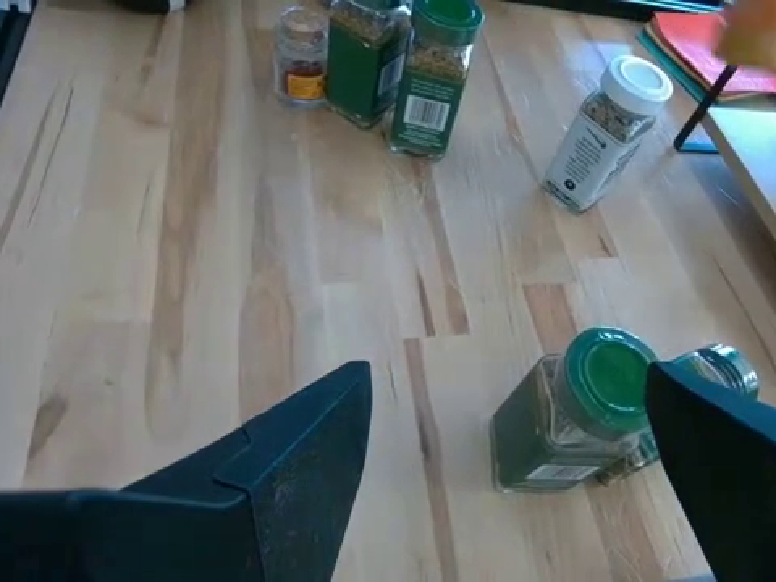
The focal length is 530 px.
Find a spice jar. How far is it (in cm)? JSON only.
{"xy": [619, 110], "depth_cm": 33.8}
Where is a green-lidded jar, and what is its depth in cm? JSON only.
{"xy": [569, 421], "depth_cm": 20.5}
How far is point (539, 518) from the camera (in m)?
0.274
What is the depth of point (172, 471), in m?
0.063
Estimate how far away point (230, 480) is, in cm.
6.0
